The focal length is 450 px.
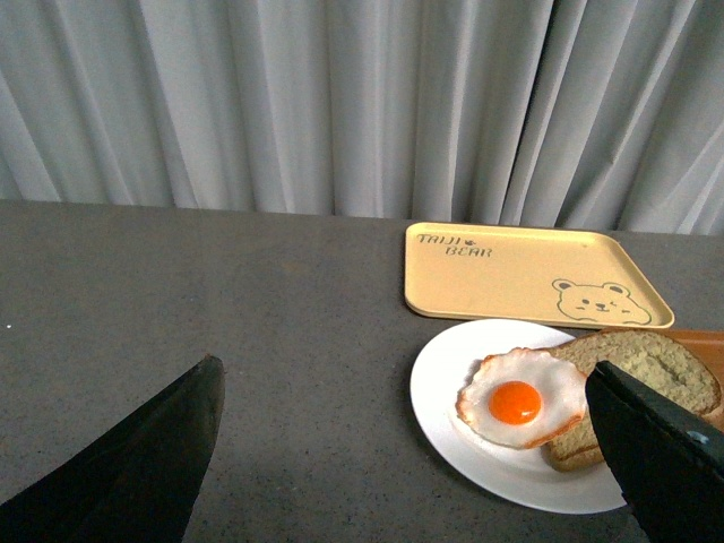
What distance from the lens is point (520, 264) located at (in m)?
0.62

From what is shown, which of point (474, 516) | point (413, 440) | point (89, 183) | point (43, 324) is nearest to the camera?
point (474, 516)

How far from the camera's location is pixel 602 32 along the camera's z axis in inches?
21.34

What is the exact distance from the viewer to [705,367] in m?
0.37

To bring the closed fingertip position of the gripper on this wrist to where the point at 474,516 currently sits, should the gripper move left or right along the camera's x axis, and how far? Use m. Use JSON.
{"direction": "right", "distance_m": 0.070}

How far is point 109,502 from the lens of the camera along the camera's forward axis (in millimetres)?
62

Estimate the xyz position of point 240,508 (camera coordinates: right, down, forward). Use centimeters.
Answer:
(-8.5, 16.2, 31.6)

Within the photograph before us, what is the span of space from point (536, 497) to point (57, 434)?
1.240 feet

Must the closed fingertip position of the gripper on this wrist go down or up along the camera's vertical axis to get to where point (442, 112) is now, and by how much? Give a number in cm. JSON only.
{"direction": "up", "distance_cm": 25.3}

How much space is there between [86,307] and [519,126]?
60.5cm

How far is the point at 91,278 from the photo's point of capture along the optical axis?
1.905 feet

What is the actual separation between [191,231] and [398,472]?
0.52 metres

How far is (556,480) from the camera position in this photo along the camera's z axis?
0.33 m

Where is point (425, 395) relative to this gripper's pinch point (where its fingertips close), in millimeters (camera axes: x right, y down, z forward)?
(46, 79, 287)

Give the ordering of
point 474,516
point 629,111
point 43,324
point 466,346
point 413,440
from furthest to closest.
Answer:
point 629,111, point 43,324, point 466,346, point 413,440, point 474,516

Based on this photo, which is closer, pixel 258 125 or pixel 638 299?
pixel 638 299

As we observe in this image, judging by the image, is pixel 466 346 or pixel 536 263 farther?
pixel 536 263

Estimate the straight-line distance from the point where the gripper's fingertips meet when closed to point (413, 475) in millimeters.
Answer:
273

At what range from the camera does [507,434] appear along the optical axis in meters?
0.36

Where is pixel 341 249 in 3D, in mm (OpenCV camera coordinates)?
(-30, -42, 658)

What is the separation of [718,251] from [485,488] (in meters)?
0.59

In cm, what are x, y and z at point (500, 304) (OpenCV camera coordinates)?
(16.5, 3.2, 53.7)

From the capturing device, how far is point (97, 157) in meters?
0.72

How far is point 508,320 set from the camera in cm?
46.7

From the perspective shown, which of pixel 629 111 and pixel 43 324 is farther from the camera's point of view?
pixel 629 111

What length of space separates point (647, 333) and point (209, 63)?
0.64 metres

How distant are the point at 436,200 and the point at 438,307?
0.24m
